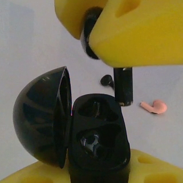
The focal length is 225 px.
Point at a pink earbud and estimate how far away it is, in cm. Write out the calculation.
Position in the image: (156, 106)
Edges: (140, 107), (167, 107)
Span in pixels = 167 - 140 = 27 px
Real span ≈ 3.2 cm
Depth = focal length · real span / span in pixels = 225 · 3.2 / 27 = 26.7 cm
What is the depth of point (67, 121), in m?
0.082
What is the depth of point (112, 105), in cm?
9.4
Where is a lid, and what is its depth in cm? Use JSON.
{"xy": [40, 115], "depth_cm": 6.4}
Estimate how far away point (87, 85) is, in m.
0.292
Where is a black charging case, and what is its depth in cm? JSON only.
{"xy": [99, 134], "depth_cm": 7.8}
